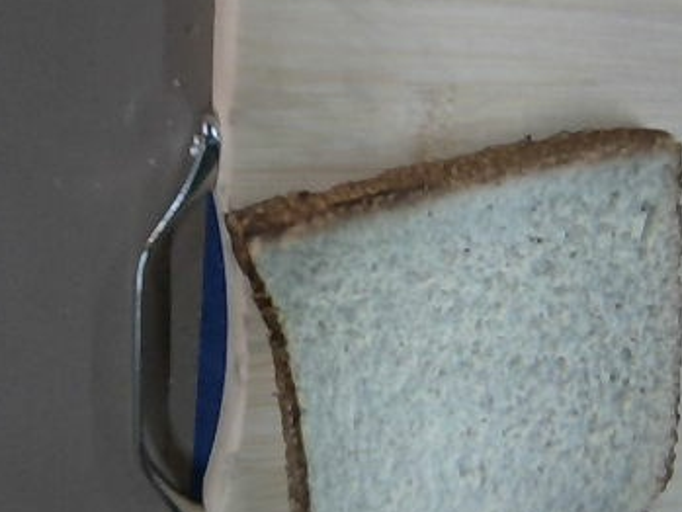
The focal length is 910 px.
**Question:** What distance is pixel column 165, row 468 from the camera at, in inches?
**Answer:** 9.1 inches

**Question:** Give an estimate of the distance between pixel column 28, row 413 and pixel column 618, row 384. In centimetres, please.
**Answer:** 14.5 centimetres

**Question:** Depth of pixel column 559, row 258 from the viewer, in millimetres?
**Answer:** 216 millimetres

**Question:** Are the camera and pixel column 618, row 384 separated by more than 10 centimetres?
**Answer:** yes

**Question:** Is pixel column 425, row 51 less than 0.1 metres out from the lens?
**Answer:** no

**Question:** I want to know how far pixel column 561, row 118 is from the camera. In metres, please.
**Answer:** 0.217 metres

